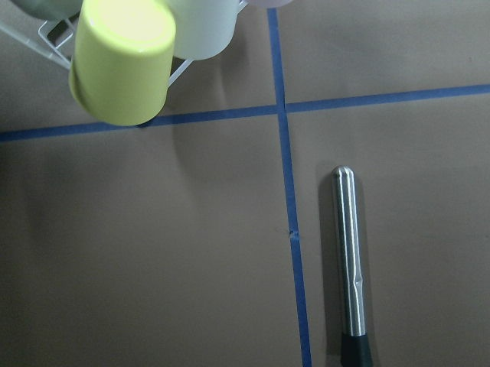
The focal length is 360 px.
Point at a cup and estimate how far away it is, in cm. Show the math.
Location: (119, 72)
Edge pixels: (75, 52), (170, 68)
Size in pixels = √((170 − 75)² + (68 − 52)²) = 96 px
Real size ≈ 6.3 cm
Depth = focal length × real size / size in pixels = 360 × 6.3 / 96 = 23.6 cm
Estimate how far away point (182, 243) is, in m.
0.376
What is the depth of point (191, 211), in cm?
37.5
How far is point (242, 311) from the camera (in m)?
0.379
